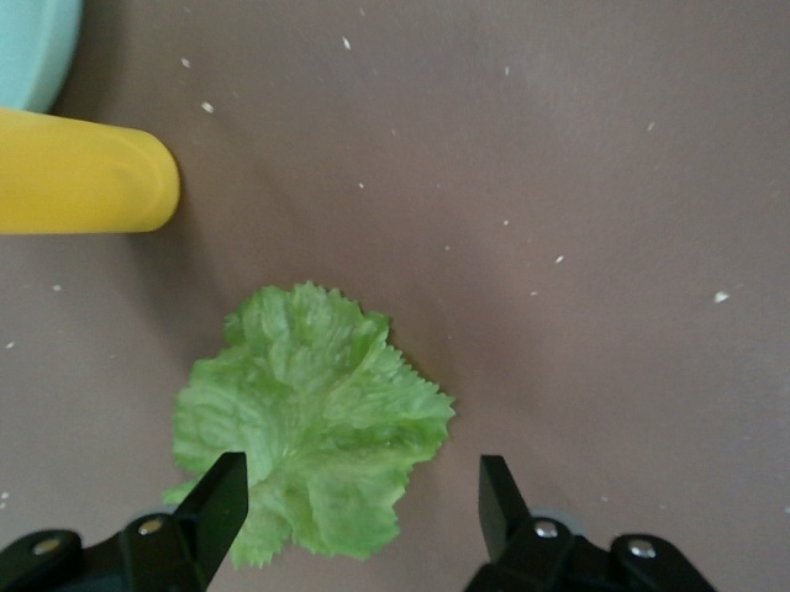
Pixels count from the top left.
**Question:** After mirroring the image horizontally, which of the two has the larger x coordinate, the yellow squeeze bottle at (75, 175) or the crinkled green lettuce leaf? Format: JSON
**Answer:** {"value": "the yellow squeeze bottle"}

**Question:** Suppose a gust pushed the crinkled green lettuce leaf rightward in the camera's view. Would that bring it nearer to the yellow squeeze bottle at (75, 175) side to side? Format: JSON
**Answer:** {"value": "no"}

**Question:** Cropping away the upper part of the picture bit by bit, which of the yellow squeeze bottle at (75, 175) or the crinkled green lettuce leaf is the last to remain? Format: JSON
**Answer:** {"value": "the crinkled green lettuce leaf"}

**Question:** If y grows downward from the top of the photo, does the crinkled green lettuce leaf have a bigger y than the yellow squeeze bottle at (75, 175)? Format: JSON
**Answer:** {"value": "yes"}

